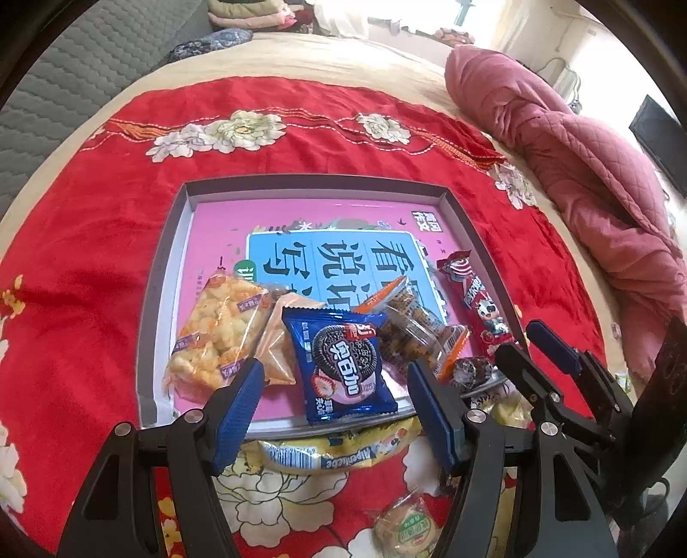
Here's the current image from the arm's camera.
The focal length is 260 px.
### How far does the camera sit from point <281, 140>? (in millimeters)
The depth is 302 millimeters.

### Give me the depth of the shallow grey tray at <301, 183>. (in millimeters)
Close to 250 millimeters.

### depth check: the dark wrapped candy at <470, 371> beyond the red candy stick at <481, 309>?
nope

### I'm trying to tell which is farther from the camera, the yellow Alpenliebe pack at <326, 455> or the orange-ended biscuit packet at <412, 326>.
The orange-ended biscuit packet is the farther one.

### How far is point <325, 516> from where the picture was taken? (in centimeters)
That's 13.2 centimeters.

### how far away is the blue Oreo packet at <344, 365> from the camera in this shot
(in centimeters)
Estimated at 15.6 centimeters.

